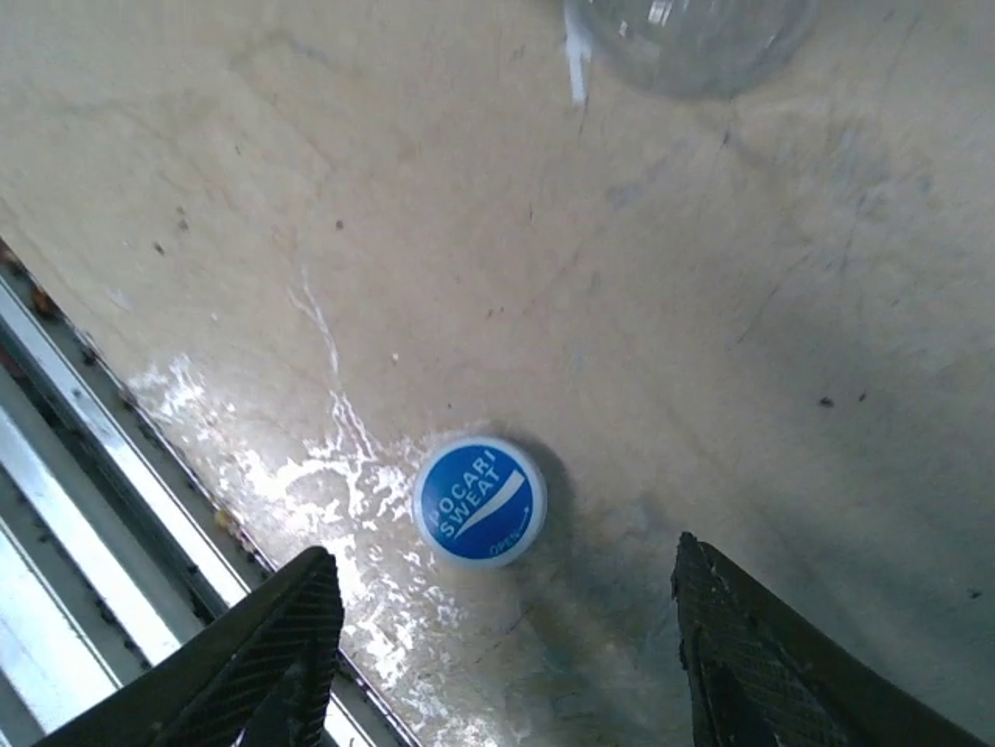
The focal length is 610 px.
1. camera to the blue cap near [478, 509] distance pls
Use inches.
About 5.2 inches from the camera.
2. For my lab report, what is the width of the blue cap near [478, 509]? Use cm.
I'd estimate 2.9 centimetres.
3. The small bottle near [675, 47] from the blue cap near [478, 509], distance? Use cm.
Roughly 13.1 centimetres.
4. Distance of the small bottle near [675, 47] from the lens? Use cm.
It's 16.2 centimetres away.
